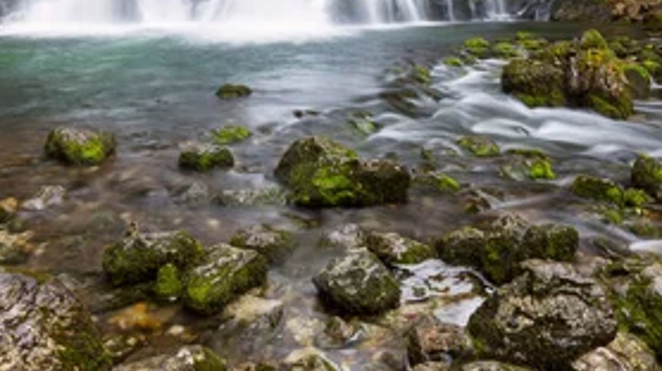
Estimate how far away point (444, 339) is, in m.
3.506
